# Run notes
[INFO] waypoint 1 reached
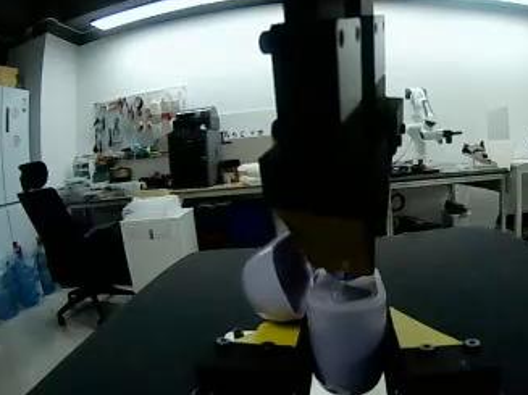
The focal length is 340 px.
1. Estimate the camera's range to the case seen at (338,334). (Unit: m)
0.09 m
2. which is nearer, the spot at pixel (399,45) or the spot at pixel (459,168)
the spot at pixel (459,168)
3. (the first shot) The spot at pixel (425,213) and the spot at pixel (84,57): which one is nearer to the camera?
the spot at pixel (425,213)
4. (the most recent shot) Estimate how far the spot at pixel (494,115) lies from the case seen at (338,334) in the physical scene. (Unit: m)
3.11 m
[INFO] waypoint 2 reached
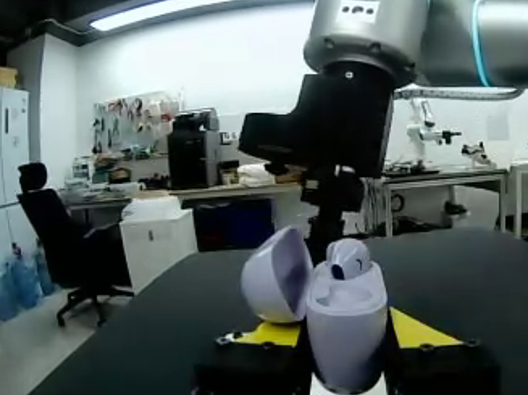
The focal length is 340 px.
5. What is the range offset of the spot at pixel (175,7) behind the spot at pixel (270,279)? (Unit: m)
2.73 m
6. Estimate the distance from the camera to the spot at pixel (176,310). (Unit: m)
0.46 m
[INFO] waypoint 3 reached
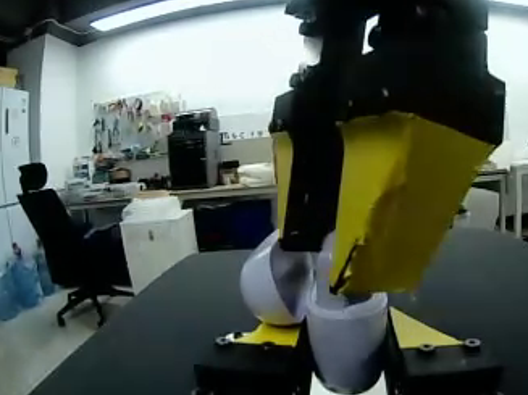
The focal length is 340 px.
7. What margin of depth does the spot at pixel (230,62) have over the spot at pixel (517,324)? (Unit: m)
2.90 m
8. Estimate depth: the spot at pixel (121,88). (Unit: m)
3.40 m
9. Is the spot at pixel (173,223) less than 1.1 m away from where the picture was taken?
no
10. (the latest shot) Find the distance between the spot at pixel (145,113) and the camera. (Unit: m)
3.33 m
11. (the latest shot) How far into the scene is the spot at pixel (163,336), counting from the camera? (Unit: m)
0.39 m
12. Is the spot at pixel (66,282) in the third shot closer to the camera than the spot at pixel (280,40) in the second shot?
yes
